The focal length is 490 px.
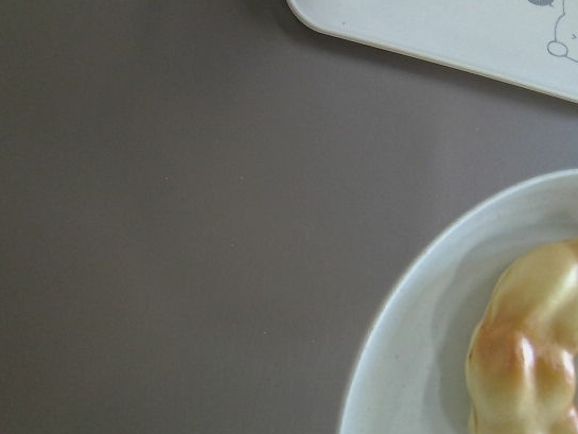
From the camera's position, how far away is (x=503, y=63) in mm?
378

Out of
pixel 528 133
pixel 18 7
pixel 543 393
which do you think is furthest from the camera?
pixel 528 133

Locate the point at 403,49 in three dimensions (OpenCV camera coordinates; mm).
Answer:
(83, -122, 357)

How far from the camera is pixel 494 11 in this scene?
1.238 ft

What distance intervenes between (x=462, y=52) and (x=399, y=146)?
0.09m

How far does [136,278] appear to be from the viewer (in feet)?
1.05

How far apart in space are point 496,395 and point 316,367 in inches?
7.65

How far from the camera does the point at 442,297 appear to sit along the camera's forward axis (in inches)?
6.98

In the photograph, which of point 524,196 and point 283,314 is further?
point 283,314

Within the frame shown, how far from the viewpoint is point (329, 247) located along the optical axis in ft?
1.14

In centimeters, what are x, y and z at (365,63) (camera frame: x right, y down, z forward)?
(5.5, -11.1, 35.5)

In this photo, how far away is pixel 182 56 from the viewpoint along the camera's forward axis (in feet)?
1.07

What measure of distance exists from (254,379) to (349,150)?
17.2 centimetres

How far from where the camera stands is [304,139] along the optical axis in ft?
1.13

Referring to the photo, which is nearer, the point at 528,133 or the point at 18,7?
the point at 18,7

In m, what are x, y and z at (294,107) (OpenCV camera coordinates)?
(0.004, -0.076, 0.343)

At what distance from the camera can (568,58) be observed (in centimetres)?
39.2

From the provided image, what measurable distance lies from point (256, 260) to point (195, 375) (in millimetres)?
85

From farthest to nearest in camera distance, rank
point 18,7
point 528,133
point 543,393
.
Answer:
point 528,133 → point 18,7 → point 543,393

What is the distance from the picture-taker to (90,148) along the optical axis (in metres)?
0.31

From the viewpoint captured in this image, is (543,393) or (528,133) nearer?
(543,393)

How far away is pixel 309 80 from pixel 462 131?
0.12m

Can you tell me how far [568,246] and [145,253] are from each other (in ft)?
0.79
